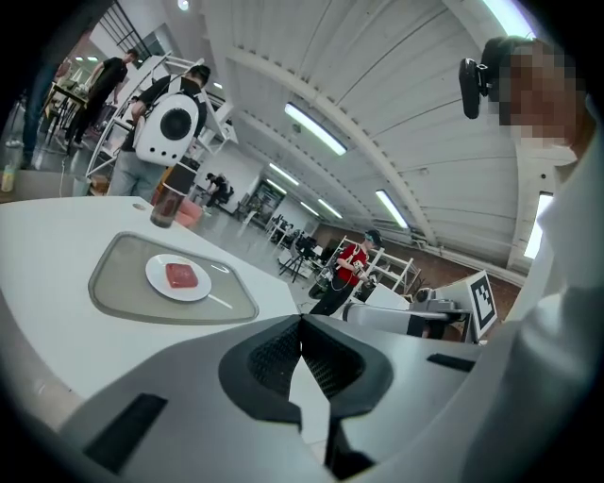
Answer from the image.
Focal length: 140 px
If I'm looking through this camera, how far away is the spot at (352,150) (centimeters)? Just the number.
236.2
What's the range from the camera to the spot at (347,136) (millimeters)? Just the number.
2076
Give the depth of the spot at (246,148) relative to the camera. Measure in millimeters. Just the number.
4295
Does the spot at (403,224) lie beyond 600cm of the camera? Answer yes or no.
No.
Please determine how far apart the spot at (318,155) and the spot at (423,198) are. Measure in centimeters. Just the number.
253.3
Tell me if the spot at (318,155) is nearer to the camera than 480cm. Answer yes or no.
Yes.
